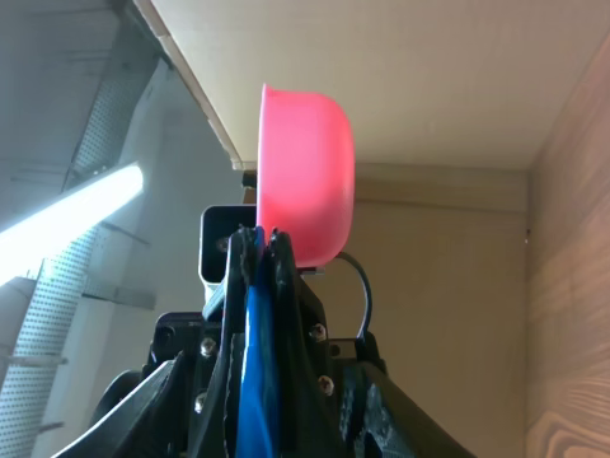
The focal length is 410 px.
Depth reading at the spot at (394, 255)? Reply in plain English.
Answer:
I'd say 1.05 metres.
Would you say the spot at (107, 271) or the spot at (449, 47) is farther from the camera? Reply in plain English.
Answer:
It's the spot at (107, 271).
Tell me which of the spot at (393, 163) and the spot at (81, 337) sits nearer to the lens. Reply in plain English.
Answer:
It's the spot at (393, 163).
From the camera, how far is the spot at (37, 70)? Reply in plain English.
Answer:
The depth is 2.13 metres.
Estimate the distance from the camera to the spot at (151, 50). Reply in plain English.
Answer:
It's 2.50 metres away.
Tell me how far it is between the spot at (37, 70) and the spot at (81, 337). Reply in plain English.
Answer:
The distance is about 1.52 metres.
